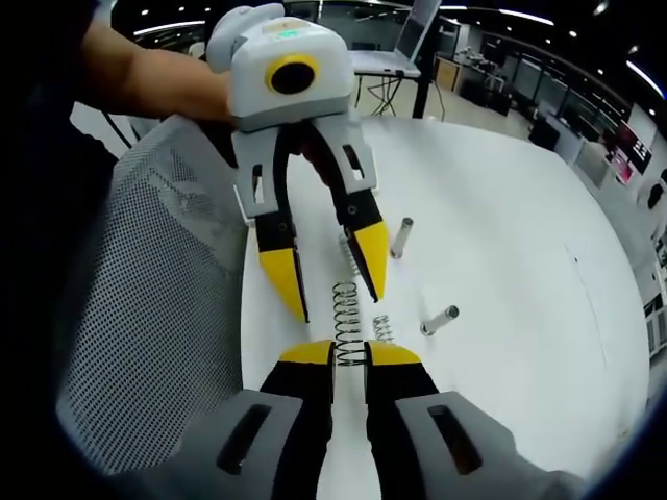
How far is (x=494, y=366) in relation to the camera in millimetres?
174

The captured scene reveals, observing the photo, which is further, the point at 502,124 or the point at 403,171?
the point at 502,124

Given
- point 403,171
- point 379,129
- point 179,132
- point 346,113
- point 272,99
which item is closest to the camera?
point 272,99

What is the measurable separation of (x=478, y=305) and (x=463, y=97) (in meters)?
5.174

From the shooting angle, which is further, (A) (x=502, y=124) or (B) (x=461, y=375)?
(A) (x=502, y=124)

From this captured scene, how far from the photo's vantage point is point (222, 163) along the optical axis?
0.265 m

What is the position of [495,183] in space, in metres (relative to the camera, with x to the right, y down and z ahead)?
(0.315, -0.131, 0.362)

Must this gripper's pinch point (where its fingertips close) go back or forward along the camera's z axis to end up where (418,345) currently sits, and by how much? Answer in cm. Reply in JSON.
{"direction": "forward", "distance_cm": 6.9}

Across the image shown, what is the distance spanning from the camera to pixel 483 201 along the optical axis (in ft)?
1.064

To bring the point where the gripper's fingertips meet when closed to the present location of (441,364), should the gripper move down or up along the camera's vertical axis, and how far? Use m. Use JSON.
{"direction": "down", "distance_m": 0.054}

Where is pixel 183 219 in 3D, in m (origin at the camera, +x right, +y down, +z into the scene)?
(-0.180, -0.032, 0.203)

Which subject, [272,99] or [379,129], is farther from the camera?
[379,129]

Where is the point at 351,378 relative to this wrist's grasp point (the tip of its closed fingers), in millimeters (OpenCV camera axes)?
(5, 58, 51)

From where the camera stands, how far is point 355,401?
0.164 m

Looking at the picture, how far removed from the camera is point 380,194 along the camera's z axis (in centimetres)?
31.7

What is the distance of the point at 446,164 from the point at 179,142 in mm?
445

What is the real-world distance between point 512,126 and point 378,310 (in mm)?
5071

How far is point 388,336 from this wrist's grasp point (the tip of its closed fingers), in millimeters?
89

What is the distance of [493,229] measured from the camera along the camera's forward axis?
287 millimetres

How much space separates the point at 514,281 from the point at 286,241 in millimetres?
296

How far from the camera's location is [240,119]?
100 millimetres

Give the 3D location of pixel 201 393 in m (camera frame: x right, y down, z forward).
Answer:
(-0.139, 0.144, 0.149)

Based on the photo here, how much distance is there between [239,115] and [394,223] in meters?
0.230

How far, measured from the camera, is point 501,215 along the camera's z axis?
1.011 feet

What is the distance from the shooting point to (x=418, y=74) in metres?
0.324

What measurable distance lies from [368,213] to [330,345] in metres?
0.078

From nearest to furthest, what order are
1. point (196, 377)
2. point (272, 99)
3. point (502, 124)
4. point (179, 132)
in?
1. point (272, 99)
2. point (196, 377)
3. point (179, 132)
4. point (502, 124)
